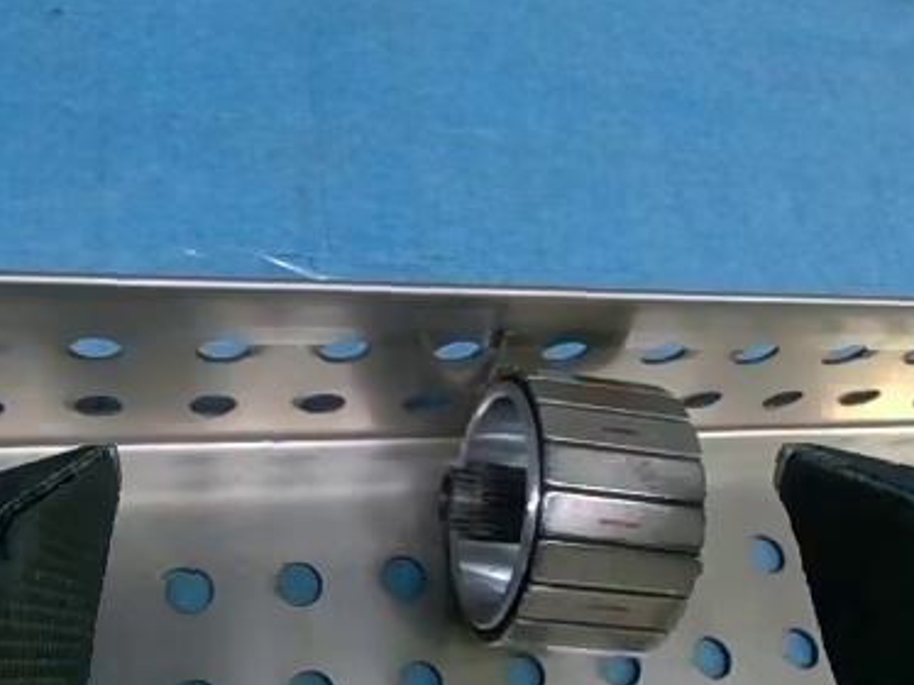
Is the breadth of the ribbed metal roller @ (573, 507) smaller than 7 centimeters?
Yes
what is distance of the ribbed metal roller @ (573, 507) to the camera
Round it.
11 centimeters
